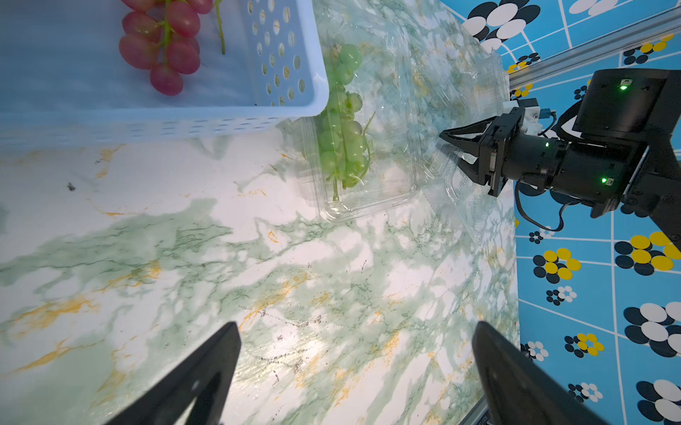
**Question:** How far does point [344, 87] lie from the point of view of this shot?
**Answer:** 28.2 centimeters

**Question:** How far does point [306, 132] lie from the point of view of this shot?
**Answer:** 24.6 centimeters

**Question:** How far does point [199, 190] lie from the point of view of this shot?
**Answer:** 18.4 centimeters

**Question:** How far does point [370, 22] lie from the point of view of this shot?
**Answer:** 31.6 centimeters

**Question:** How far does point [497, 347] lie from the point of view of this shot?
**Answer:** 8.0 centimeters

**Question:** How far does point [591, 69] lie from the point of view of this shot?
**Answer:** 60.3 centimeters

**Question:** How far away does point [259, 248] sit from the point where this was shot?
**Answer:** 21.1 centimeters

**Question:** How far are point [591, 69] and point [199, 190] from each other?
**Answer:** 89.2 centimeters

